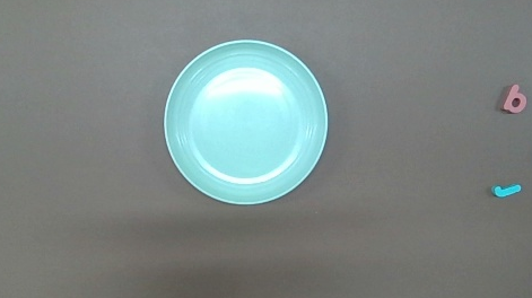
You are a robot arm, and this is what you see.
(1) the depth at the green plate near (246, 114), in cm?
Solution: About 54.9 centimetres
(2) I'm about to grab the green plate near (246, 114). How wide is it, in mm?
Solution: About 196 millimetres
